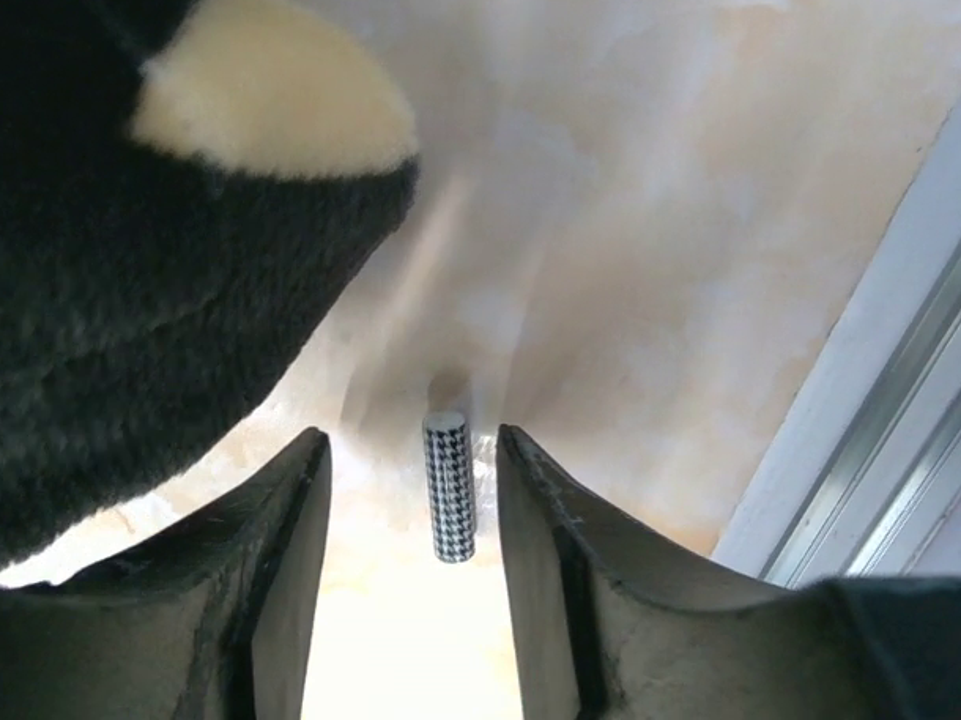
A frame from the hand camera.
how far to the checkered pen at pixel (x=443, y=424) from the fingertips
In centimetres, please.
That's about 0.8 cm.
